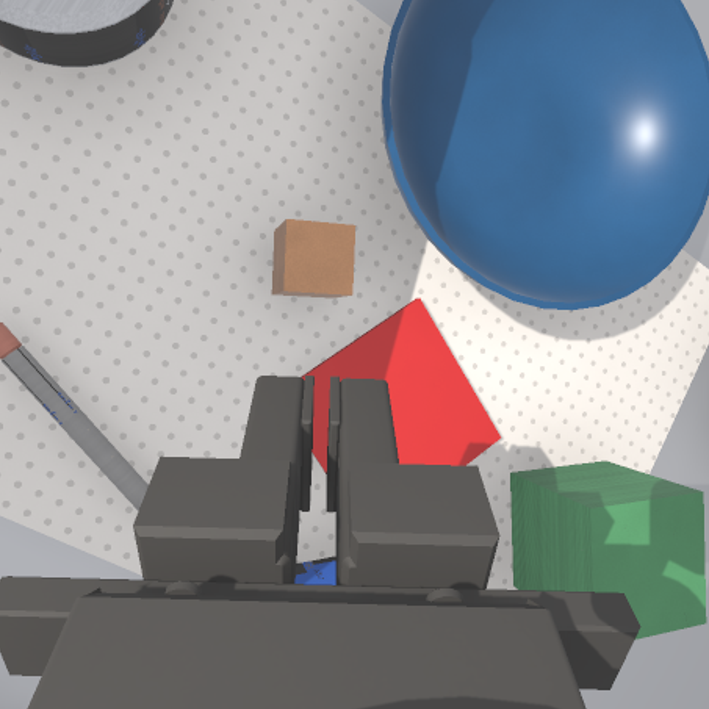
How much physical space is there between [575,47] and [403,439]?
198 millimetres

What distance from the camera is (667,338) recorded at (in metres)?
0.302

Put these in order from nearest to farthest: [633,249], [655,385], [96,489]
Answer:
[96,489]
[633,249]
[655,385]

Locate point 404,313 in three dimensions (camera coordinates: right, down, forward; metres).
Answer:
(0.022, -0.018, 0.252)

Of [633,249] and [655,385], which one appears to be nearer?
[633,249]

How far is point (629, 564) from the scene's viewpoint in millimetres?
232

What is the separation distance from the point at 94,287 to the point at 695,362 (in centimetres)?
29.8

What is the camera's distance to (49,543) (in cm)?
21.8

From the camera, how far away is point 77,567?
221 mm

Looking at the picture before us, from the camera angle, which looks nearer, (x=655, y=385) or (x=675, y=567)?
(x=675, y=567)

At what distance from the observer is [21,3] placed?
17.2cm

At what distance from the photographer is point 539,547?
259 mm

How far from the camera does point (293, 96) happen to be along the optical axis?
0.772ft

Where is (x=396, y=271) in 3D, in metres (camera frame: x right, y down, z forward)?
(0.019, -0.037, 0.254)

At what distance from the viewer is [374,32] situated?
0.803ft

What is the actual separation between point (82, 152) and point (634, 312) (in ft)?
0.876

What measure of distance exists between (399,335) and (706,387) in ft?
0.594
